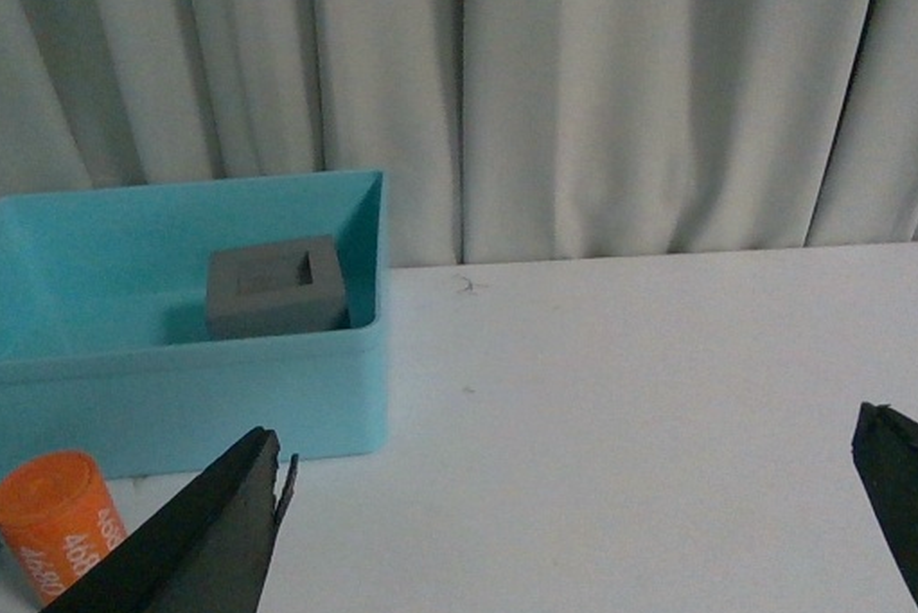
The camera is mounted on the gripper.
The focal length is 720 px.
which way to nudge the arm for the square-hole cube near (270, 290), left or right
(A) right
(B) left
=> B
The square-hole cube near (270, 290) — depth?
(A) 0.472 metres
(B) 0.254 metres
=> A
